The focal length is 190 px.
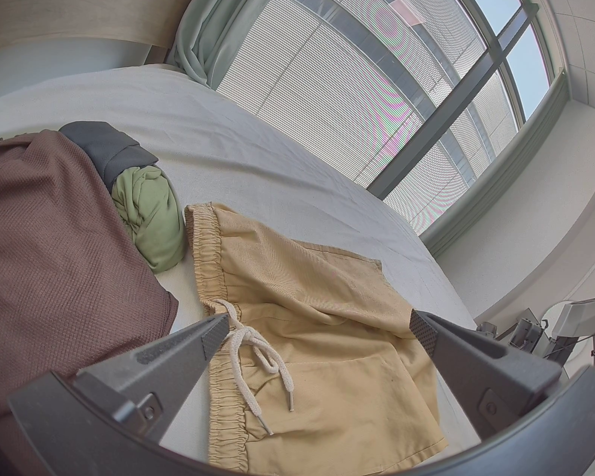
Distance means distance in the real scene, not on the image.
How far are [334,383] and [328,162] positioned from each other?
129.0cm

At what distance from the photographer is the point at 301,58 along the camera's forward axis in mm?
802

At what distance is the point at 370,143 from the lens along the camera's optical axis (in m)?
1.20

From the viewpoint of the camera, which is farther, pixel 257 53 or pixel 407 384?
pixel 257 53

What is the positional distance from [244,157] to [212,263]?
373 millimetres

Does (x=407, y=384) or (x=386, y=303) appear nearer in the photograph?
(x=407, y=384)

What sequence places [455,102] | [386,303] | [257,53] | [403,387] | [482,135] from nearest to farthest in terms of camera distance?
[403,387] < [386,303] < [257,53] < [455,102] < [482,135]

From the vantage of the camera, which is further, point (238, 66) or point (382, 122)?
point (382, 122)

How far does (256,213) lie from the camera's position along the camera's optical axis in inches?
13.95

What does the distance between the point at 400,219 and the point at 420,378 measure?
46.25 inches

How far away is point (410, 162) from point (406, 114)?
13.68 inches

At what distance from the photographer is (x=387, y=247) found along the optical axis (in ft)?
2.21

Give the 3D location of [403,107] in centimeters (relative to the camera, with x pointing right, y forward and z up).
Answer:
(71.5, 101.6, 87.9)

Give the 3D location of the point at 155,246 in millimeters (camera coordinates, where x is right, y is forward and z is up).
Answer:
(-147, 178, -11)

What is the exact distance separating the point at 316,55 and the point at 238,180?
0.99 m

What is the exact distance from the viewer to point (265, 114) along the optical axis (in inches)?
39.92

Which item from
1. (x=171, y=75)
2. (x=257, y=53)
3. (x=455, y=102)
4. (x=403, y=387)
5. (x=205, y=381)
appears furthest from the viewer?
(x=455, y=102)

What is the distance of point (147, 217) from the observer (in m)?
0.18

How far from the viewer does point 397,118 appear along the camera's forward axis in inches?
42.17

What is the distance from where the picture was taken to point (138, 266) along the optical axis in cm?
16.1

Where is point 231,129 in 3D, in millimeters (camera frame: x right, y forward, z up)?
(-220, 553, 342)

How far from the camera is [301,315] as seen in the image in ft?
0.73

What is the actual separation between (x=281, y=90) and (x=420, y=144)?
1018 mm
